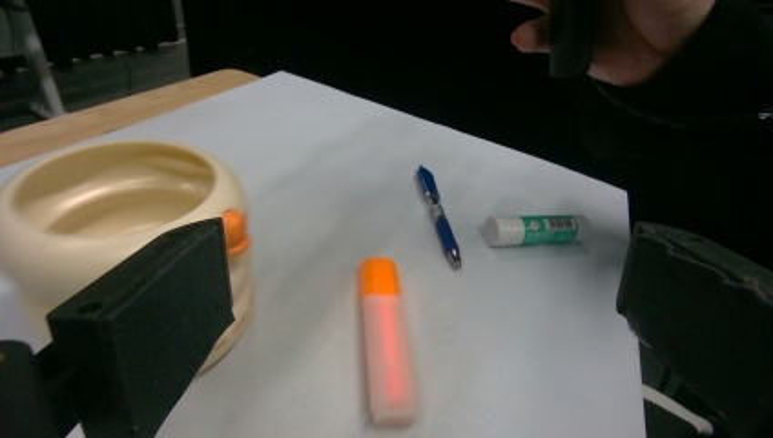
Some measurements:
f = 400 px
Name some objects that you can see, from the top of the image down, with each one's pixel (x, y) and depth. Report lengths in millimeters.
1. blue pen: [425, 179]; 398 mm
2. cream ceramic bowl: [72, 216]; 200 mm
3. glue stick: [507, 230]; 335 mm
4. orange highlighter: [387, 354]; 226 mm

